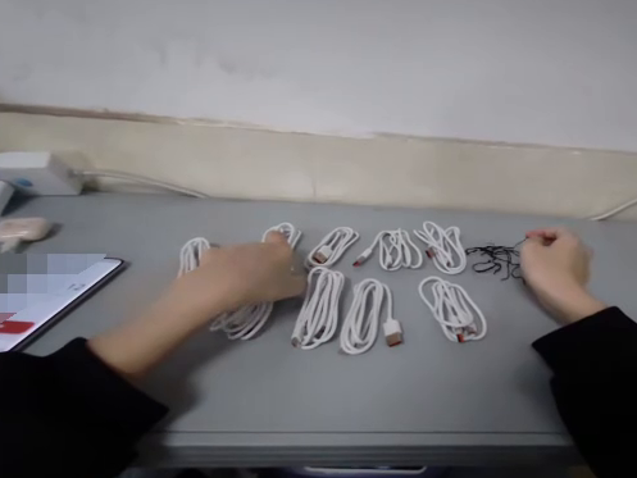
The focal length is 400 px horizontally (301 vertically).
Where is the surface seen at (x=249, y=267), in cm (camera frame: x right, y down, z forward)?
(-4.5, 2.6, 30.1)

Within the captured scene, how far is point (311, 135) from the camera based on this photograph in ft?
1.725

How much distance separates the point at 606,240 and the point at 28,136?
763 millimetres

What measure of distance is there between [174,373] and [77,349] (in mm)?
57

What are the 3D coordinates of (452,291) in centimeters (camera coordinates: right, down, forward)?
(12.7, 6.5, 36.2)

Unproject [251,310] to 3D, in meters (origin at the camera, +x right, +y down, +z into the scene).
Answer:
(-0.051, 0.076, 0.345)

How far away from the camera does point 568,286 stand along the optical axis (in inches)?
11.88

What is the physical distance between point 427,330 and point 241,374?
0.149 meters

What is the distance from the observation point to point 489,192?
532 millimetres

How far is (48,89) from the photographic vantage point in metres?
0.536

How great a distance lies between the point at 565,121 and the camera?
457mm

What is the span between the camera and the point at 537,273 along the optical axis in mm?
320

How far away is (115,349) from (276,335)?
0.111 meters

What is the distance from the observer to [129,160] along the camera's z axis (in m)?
0.569

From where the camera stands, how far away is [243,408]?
27.4cm

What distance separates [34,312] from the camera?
36.9 cm
